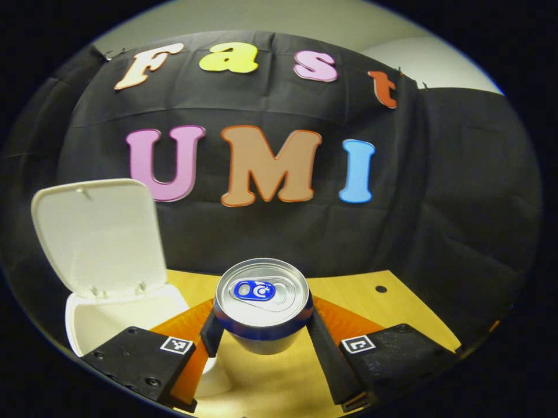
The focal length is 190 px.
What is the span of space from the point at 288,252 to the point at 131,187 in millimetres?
640

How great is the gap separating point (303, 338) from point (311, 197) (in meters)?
0.536

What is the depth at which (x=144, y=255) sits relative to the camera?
201 millimetres

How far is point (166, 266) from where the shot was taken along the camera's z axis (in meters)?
0.630

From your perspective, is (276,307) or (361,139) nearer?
(276,307)

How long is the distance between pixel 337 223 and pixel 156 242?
657 mm

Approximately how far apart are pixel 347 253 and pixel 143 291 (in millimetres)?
786

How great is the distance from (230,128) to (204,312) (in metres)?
0.559

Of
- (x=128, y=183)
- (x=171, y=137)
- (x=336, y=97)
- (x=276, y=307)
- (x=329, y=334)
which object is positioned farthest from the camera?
(x=336, y=97)

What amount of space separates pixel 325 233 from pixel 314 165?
1.019 ft

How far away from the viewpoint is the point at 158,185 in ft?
1.730

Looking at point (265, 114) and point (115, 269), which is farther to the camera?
point (265, 114)

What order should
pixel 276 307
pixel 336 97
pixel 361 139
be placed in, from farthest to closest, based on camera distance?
pixel 361 139
pixel 336 97
pixel 276 307

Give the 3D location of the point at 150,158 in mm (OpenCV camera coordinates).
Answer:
(-434, -199, 496)

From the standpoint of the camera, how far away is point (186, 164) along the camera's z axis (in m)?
0.526

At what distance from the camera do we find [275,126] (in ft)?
1.804

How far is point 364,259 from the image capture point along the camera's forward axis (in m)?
0.813

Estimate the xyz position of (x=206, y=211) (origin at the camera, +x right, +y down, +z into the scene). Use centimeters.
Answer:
(-24.9, 0.8, 59.3)

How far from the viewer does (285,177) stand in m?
0.618

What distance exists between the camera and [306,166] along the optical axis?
62.0 cm

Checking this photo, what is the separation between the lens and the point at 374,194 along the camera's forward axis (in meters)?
0.708

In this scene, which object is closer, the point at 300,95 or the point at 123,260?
the point at 123,260

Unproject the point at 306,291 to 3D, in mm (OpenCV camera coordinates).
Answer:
(18, 60, 107)
